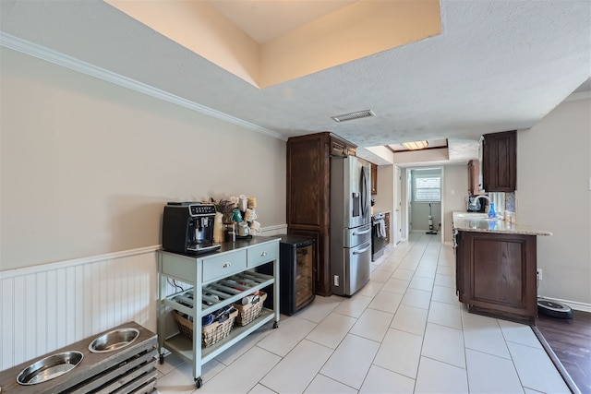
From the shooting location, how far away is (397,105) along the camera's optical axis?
2.27m

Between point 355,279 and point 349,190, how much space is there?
3.82 ft

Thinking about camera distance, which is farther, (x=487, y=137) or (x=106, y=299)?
(x=487, y=137)

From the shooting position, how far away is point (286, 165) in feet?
11.4

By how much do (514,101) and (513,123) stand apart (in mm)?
824

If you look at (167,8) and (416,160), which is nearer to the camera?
(167,8)

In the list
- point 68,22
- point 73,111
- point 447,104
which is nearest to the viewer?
point 68,22

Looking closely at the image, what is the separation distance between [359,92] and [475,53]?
0.76 m

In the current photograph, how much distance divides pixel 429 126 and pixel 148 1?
9.60 feet

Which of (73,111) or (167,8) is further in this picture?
(73,111)

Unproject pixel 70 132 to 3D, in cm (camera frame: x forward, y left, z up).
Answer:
(155, 142, 41)

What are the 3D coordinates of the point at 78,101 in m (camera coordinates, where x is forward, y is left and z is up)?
(1.58, 1.41, 0.62)

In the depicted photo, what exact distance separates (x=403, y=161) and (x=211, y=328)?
18.2 feet

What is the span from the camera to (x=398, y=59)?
1.51 metres

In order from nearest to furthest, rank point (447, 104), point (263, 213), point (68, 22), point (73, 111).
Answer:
point (68, 22) → point (73, 111) → point (447, 104) → point (263, 213)

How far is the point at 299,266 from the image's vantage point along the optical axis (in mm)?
2996

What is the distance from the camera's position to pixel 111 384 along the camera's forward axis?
4.54 ft

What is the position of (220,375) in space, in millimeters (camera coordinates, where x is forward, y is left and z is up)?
(1770, 544, -1288)

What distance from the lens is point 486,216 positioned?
414 cm

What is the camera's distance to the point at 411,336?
7.36 feet

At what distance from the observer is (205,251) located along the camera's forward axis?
1.83m

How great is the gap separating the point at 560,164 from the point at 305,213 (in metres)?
3.08

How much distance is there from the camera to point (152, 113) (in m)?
1.96
